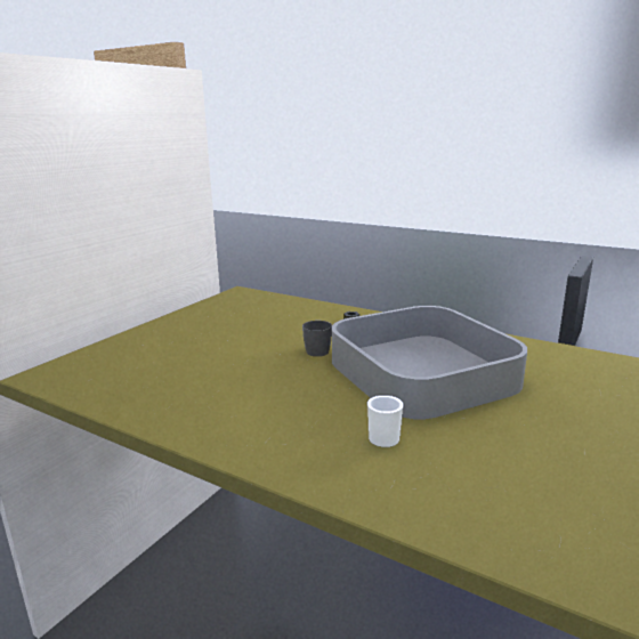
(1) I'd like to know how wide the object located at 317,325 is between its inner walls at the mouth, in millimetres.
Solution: 55mm
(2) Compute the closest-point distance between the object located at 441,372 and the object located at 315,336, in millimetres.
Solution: 10mm
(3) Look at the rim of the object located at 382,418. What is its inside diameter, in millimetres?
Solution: 42mm
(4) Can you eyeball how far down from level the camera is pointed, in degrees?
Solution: 20 deg
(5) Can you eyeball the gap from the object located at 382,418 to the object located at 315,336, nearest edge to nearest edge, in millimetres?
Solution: 272mm
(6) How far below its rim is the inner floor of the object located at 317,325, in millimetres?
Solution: 54mm
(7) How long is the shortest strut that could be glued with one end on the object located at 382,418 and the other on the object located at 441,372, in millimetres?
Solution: 43mm
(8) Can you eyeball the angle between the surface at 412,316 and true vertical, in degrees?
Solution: 0 deg
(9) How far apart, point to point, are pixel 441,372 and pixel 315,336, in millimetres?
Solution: 241mm
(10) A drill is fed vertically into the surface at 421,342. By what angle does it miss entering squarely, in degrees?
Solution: 0 deg
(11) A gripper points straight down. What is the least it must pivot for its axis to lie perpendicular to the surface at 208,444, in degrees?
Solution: 0 deg
